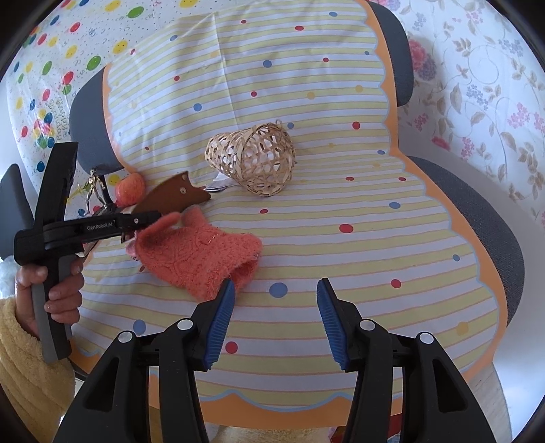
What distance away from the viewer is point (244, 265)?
0.17m

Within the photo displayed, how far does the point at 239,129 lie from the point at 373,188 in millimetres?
236

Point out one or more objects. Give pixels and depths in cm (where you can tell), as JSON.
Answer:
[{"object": "orange knitted glove", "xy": [201, 259], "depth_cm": 17.4}, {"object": "small metal figurine", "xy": [94, 187]}, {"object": "red apple", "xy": [131, 189], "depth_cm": 35.6}, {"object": "woven bamboo basket", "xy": [252, 160], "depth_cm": 23.3}]

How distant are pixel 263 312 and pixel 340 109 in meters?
0.34

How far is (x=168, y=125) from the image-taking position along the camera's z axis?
1.013 ft

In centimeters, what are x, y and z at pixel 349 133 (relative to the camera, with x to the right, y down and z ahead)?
(13.8, -18.0, 33.6)

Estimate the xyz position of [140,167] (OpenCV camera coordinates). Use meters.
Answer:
(-0.294, -0.142, 0.378)

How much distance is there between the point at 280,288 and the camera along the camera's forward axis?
0.17 meters

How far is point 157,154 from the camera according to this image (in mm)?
354

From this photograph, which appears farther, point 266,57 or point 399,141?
point 399,141

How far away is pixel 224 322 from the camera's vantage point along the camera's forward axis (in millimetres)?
91

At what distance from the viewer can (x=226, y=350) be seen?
0.445ft

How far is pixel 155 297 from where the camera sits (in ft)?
0.57

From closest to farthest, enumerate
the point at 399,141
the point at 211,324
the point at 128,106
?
the point at 211,324, the point at 128,106, the point at 399,141

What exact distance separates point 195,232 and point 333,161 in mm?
260

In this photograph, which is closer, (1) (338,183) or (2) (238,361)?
(2) (238,361)

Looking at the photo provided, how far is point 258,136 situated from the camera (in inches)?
8.84

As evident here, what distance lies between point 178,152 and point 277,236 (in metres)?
0.27
